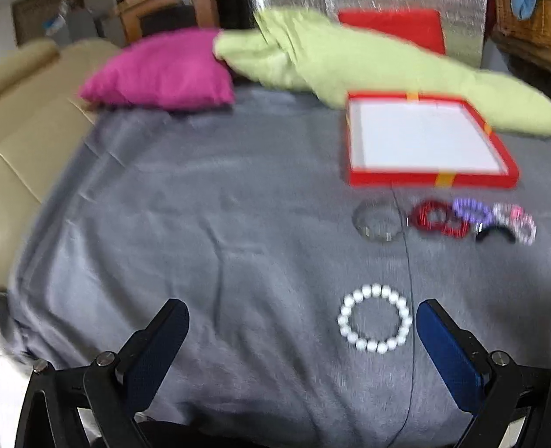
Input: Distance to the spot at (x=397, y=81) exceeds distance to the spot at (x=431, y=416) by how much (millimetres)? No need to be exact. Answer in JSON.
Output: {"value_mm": 306}
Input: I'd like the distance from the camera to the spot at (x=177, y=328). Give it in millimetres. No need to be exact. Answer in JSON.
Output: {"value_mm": 98}
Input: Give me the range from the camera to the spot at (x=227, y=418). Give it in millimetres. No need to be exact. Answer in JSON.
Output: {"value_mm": 187}
